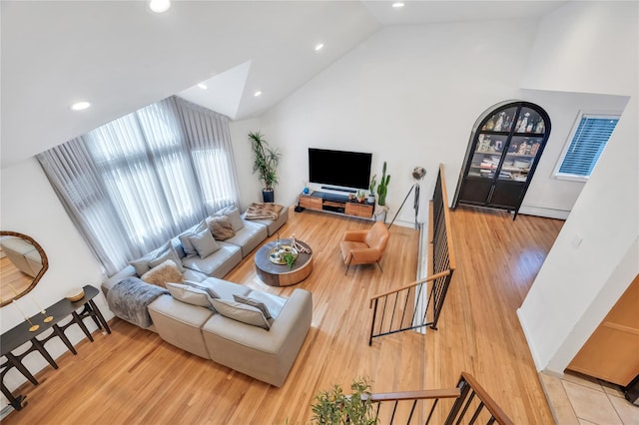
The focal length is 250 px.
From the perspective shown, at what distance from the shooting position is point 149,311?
301cm

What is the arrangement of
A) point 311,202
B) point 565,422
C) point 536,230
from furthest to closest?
1. point 311,202
2. point 536,230
3. point 565,422

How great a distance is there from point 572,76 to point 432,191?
2840 millimetres

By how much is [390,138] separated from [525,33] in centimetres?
249

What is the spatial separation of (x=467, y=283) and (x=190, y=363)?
3.64 m

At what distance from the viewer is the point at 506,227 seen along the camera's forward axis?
4672mm

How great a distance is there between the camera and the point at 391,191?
5715 millimetres

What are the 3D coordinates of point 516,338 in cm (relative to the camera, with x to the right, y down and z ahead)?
(203, 130, 262)

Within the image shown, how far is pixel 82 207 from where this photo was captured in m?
3.21

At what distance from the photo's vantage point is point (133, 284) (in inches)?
128

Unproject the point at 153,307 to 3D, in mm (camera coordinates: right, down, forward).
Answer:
(-1933, 1109, 2951)

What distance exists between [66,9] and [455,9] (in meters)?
4.17

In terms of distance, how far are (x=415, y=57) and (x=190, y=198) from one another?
16.1ft

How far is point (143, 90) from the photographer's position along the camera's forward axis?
255cm

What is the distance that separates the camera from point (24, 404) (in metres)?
2.62

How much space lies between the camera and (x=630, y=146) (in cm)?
174

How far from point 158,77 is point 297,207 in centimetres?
443

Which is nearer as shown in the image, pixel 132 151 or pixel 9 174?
pixel 9 174

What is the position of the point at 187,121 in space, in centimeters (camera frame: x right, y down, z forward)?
(-233, -161, 446)

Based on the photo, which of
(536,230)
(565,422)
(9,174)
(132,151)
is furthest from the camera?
(536,230)

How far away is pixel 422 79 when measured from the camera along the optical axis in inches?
183

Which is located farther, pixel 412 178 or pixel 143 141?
pixel 412 178

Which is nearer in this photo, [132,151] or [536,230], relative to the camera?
[132,151]
